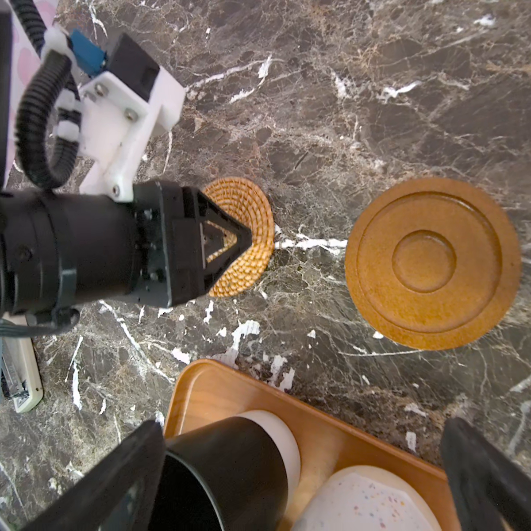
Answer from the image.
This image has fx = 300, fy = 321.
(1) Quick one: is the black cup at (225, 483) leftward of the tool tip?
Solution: yep
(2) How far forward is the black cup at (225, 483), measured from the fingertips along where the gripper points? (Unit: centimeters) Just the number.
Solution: 2.6
